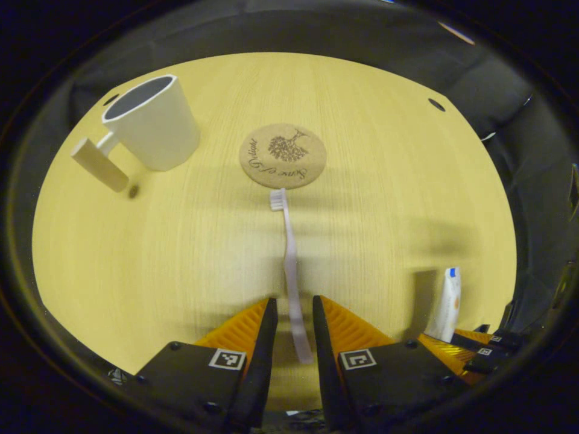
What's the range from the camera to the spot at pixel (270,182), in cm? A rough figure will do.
18
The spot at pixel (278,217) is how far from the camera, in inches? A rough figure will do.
7
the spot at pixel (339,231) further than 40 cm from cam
no
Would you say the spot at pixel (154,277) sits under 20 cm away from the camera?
yes
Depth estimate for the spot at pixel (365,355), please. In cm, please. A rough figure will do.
6
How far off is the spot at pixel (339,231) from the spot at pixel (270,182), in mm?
82
